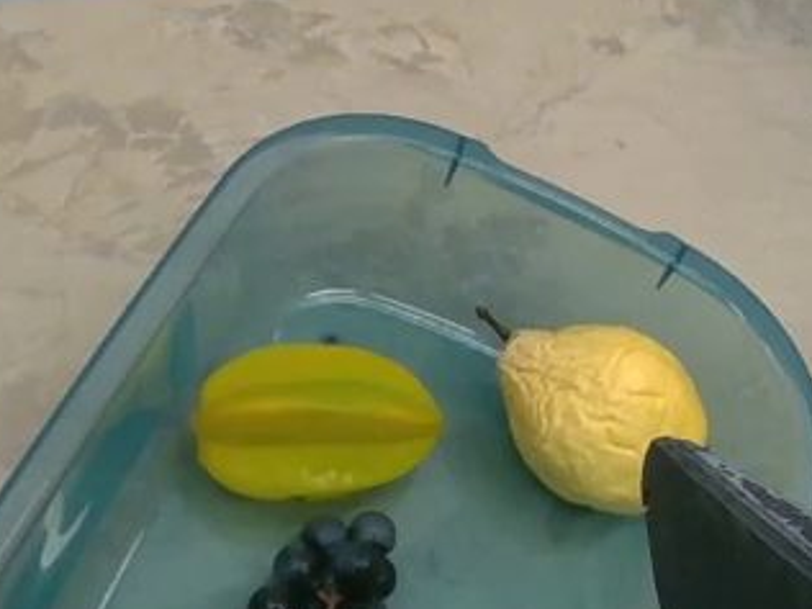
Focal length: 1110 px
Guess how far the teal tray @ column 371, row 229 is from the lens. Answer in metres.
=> 0.469 metres
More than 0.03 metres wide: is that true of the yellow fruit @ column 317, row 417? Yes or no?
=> yes
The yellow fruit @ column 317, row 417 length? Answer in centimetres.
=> 9.6 centimetres
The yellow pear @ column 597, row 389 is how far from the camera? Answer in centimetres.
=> 42.1 centimetres
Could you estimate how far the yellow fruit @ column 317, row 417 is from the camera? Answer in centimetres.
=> 41.0 centimetres
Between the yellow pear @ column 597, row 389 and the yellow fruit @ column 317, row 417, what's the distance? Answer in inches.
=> 4.2 inches
